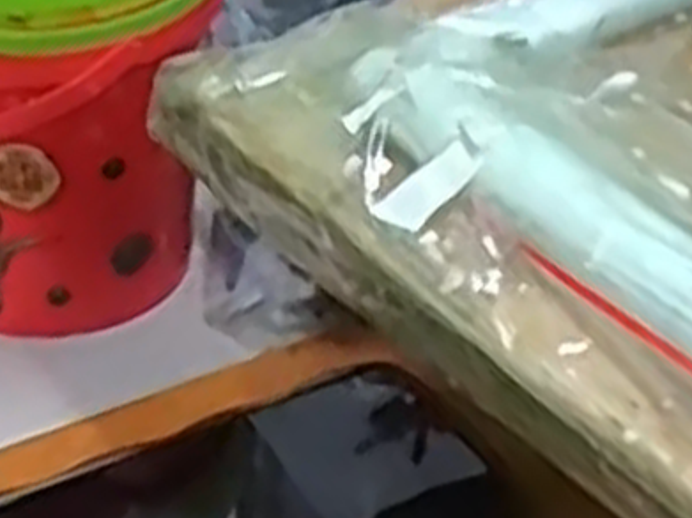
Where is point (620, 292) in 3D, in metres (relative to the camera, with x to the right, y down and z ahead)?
(0.052, 0.006, 0.281)

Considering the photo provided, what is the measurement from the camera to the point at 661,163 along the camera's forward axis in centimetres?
31.8

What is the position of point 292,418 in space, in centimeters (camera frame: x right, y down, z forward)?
(-2.2, 6.4, 56.6)

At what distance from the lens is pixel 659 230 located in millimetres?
288

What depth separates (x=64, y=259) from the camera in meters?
0.470

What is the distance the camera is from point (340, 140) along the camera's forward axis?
1.087ft

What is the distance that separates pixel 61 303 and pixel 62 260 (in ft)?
0.067

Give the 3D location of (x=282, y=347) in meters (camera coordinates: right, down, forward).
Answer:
(-0.022, 0.031, 0.486)

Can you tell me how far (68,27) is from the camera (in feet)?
1.344

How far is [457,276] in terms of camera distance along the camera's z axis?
0.297 m

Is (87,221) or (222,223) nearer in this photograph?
(87,221)

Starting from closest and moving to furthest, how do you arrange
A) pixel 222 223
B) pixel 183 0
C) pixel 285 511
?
pixel 183 0 < pixel 222 223 < pixel 285 511

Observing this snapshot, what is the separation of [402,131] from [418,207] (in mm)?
23

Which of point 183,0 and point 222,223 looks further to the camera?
point 222,223

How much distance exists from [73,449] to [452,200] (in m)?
0.187

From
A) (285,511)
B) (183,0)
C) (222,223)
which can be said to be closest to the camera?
(183,0)

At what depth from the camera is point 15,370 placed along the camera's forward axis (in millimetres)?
473

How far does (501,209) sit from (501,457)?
140 mm

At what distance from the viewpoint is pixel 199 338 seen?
0.500 m

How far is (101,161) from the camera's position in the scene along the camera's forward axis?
0.449 metres

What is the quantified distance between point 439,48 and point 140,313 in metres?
0.201

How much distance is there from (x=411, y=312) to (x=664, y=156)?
0.069 m
